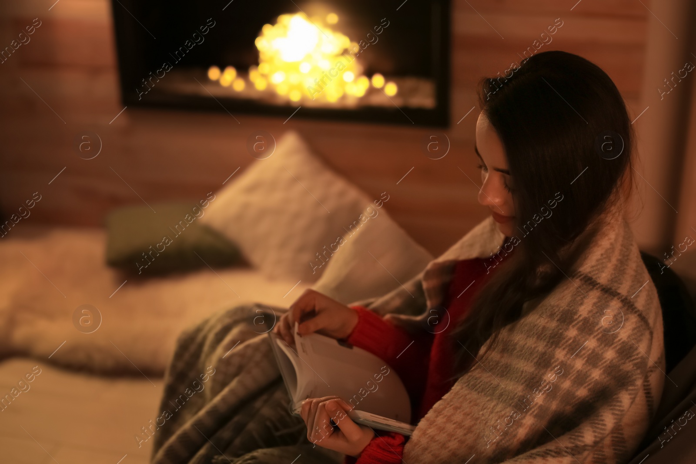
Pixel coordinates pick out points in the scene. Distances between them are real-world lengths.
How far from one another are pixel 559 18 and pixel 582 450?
1116mm

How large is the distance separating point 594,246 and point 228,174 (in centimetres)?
139

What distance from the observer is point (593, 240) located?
722 millimetres

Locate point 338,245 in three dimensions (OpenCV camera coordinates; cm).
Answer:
(-3, 4, 160)

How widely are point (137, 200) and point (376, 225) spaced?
106 centimetres

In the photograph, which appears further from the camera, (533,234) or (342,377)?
(342,377)

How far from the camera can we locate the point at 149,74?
6.17 feet

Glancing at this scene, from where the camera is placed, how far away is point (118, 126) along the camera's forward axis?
196 cm

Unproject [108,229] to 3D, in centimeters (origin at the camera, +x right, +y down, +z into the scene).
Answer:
(-74, -1, 181)

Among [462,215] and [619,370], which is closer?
[619,370]

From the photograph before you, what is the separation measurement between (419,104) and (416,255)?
1.58 feet

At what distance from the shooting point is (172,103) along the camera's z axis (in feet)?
6.03

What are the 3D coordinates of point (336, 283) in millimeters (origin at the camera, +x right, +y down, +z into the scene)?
(-23, 109, 1237)

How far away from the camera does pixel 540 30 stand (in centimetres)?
144

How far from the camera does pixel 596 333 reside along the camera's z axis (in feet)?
2.21

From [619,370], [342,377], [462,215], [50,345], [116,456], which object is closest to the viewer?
[619,370]

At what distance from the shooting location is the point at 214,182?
76.1 inches

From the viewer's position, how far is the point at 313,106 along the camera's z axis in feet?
5.65

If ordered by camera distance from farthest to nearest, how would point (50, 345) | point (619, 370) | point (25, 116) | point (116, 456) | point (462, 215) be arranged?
point (25, 116), point (462, 215), point (50, 345), point (116, 456), point (619, 370)

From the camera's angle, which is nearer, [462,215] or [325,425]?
[325,425]

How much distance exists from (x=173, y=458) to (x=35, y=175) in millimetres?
1510

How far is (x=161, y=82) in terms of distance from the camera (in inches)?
73.3

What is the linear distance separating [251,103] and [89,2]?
624mm
